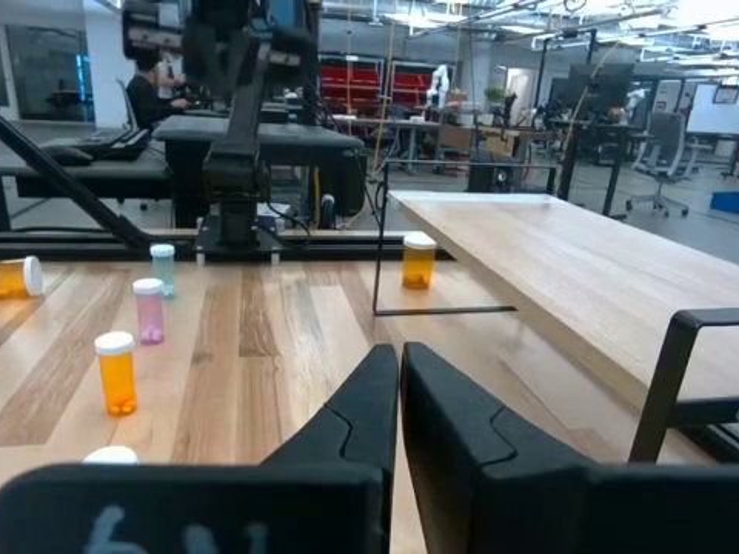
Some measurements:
Prompt: To back the gripper away from the white cap at pixel x=116, y=343 along the image's horizontal axis, should it move left or right?
Response: Right

Prompt: In a straight line, is the pink bottle within 0.76 m of where the gripper's fingertips are?
Response: Yes

Prompt: Can you tell me whether moving the gripper 0.5 m forward would bring its fingertips beyond the white cap at pixel x=116, y=343?
Response: Yes

